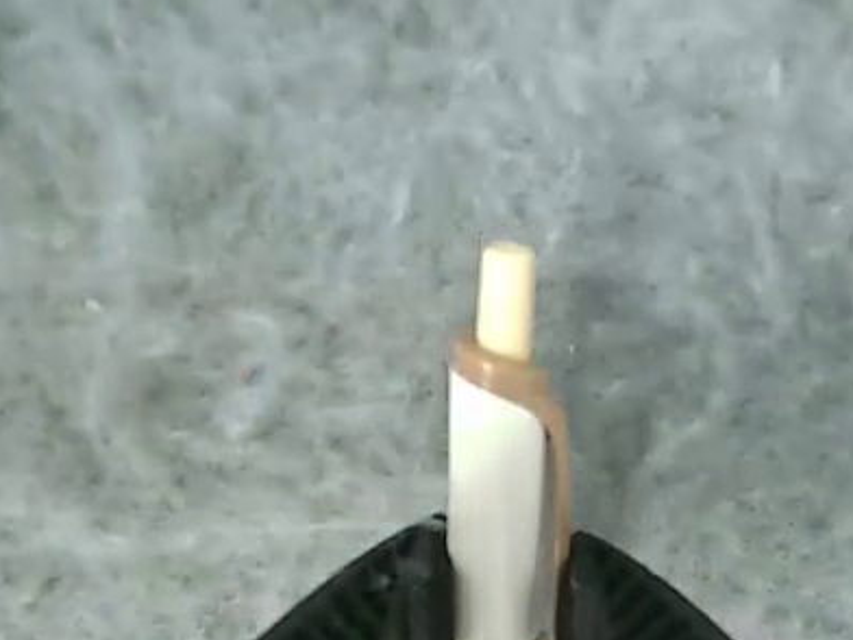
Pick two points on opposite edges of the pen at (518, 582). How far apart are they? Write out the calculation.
Actual span ≈ 1.3 cm
Edges: (456, 581), (556, 583)
Span in the image = sqrt((556 - 456)^2 + (583 - 581)^2) = 100 px
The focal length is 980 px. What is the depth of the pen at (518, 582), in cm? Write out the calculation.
Distance = focal length * actual span / span in the image = 980 * 1.3 / 100 = 12.7 cm
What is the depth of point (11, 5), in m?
0.11
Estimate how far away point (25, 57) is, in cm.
11.4
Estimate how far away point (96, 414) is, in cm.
12.8
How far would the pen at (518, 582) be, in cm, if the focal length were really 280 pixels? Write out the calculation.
Distance = focal length * actual span / span in the image = 280 * 1.3 / 100 = 3.6 cm
